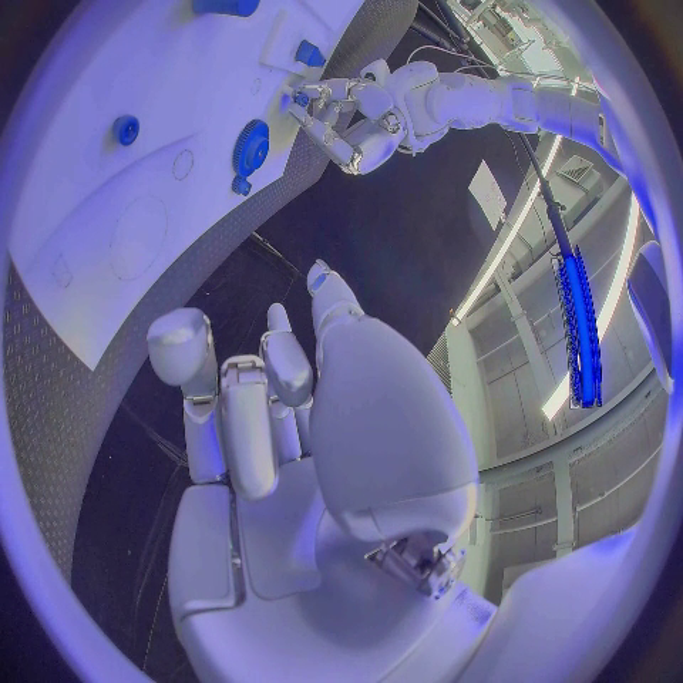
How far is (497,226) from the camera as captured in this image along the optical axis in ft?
2.79

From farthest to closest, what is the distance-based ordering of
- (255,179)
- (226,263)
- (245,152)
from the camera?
(226,263) → (255,179) → (245,152)

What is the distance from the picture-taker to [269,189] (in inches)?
12.49

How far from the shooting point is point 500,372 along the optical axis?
2208 mm

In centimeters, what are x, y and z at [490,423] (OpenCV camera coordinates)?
(214.8, 92.0, 204.2)

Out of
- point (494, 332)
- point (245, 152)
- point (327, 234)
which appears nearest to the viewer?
point (245, 152)

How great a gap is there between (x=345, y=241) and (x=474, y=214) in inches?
30.78

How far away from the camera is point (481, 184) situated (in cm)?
76.8

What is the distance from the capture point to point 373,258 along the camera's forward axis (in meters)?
1.00

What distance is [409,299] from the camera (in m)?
1.07

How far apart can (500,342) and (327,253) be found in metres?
2.85

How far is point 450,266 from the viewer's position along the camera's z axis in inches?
38.36

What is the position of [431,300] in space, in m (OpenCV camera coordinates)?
(0.585, -0.190, 1.061)

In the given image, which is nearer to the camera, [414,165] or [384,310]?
[414,165]

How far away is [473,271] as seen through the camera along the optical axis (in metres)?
0.97

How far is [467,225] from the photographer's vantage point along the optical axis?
2.869 feet

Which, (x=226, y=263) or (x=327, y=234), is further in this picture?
(x=327, y=234)

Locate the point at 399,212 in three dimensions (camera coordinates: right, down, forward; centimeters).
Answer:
(34.0, -54.1, 89.7)

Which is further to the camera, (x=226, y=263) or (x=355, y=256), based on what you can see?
(x=355, y=256)

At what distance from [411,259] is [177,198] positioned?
3.497ft

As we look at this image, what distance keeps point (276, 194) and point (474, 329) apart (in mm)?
3498

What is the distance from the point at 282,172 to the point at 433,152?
36.49 inches

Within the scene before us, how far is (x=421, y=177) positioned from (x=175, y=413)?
4.583 feet
